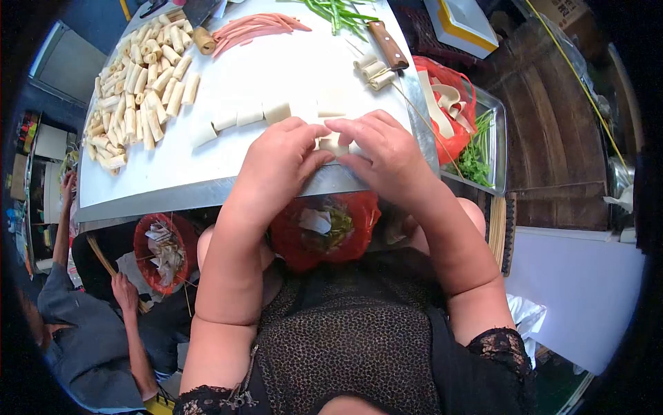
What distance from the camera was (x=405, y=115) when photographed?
286 mm

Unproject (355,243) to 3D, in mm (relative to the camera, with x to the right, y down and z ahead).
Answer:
(74, 118, 573)

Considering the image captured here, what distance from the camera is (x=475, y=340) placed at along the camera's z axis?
0.162 metres

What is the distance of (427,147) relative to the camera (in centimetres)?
28.5

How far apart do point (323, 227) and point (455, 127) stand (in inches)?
18.25

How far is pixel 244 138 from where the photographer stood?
0.275 meters

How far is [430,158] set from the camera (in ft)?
0.933

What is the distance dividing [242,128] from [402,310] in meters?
0.333

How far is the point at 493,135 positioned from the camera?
0.532m

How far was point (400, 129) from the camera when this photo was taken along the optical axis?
221mm

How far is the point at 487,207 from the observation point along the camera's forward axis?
1.886 feet

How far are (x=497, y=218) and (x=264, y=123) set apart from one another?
2.468 feet

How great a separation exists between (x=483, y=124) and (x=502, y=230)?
372mm

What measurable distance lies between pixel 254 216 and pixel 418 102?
0.934 feet

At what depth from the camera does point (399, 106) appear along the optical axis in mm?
286

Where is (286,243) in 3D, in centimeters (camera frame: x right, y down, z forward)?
(-11.3, 11.4, 55.3)

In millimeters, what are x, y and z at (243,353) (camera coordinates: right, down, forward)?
(-112, 202, 209)

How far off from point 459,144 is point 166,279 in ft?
3.225
